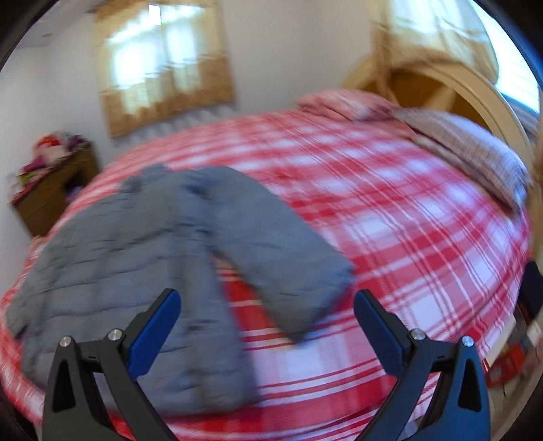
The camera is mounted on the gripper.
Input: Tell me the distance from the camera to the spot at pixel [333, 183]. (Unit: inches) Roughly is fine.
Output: 16 inches
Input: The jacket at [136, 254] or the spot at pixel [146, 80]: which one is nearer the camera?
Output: the jacket at [136, 254]
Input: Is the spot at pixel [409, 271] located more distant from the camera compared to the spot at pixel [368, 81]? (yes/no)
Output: no
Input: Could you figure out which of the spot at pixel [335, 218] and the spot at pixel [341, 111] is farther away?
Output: the spot at pixel [341, 111]
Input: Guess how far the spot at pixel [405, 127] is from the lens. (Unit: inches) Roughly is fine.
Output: 32 inches
